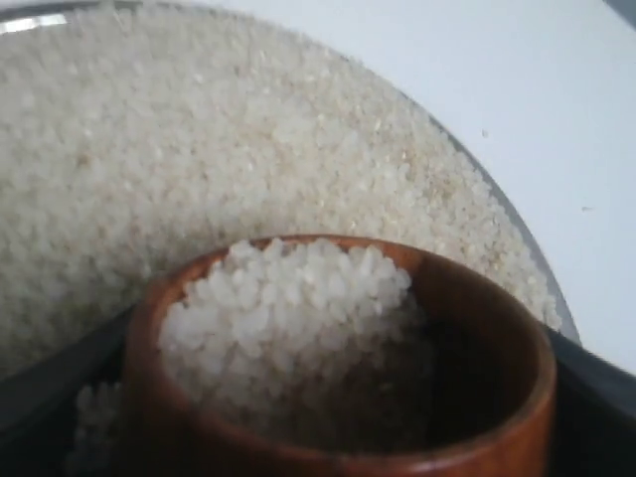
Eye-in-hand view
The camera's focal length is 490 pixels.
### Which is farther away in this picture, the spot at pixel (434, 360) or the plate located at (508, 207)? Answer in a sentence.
When the spot at pixel (434, 360) and the plate located at (508, 207) are compared by camera distance, the farther is the plate located at (508, 207).

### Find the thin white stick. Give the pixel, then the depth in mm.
I don't see a thin white stick.

